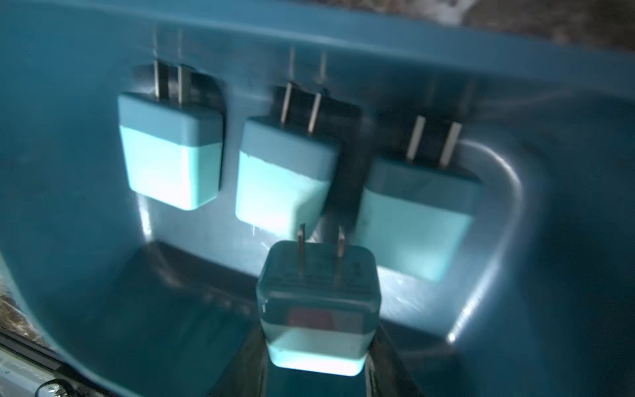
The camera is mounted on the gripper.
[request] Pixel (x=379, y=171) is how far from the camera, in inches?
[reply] About 3.4 inches.
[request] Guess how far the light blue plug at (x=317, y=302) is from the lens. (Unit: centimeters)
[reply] 6.9 centimeters or so.
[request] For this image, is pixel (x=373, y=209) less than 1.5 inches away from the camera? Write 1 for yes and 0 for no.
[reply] 0
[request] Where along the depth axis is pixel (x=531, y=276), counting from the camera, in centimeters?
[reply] I'd say 10.0 centimeters.
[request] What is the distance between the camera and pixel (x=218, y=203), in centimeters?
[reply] It's roughly 13.8 centimeters from the lens.
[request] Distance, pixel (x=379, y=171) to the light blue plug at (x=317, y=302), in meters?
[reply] The distance is about 0.049 meters.
